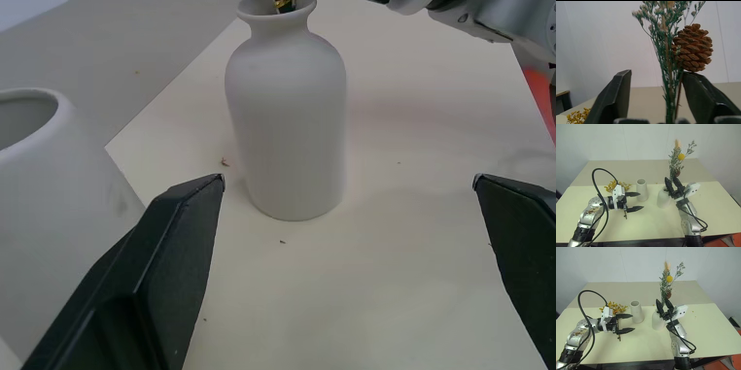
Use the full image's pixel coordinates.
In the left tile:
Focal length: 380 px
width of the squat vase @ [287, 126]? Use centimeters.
7.3
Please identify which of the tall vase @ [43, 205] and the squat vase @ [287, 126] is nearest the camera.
tall vase
